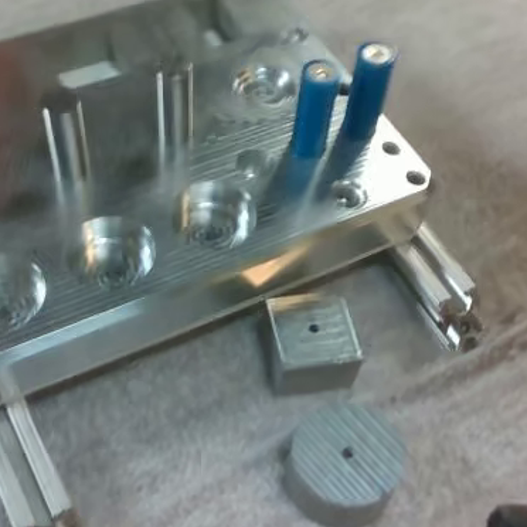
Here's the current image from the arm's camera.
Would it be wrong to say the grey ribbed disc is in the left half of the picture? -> yes
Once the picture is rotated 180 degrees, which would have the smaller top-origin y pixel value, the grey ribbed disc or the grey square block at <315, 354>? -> the grey ribbed disc
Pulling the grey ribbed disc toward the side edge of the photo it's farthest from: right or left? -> left
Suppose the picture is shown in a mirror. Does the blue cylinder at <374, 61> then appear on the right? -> no
